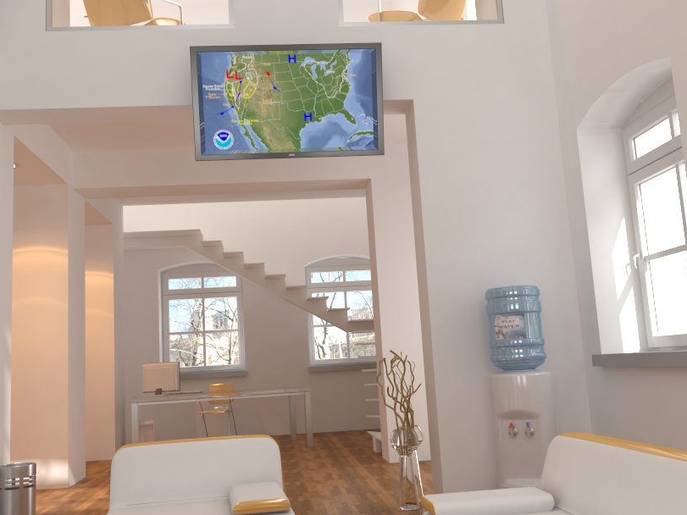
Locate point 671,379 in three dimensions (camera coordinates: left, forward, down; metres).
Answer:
(-1.88, 4.37, 0.70)

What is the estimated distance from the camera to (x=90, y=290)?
31.7 feet

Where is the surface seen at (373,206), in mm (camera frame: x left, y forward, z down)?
(-319, 8092, -553)

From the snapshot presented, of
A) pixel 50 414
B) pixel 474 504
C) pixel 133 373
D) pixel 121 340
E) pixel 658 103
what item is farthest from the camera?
pixel 133 373

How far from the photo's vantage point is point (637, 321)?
5320 millimetres

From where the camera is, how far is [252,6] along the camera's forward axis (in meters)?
5.71

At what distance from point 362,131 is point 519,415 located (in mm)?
2285

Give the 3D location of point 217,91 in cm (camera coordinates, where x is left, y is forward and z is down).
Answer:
(91, 539, -120)

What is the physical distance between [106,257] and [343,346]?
5.42 metres

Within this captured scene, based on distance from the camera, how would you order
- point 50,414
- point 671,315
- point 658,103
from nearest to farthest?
point 658,103
point 671,315
point 50,414

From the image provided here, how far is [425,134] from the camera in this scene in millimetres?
5691

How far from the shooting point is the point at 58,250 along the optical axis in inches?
296

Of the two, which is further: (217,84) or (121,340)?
(121,340)

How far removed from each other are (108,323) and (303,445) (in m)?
2.96

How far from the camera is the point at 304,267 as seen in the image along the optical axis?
11905 millimetres

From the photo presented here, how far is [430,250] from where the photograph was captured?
5565mm

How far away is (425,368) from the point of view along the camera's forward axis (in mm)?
5730

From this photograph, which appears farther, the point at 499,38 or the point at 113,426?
the point at 113,426

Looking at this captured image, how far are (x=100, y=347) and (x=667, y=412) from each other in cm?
717

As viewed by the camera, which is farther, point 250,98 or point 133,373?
point 133,373

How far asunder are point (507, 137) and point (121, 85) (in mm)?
2934

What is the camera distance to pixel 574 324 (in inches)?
220

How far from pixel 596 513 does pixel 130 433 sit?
947cm
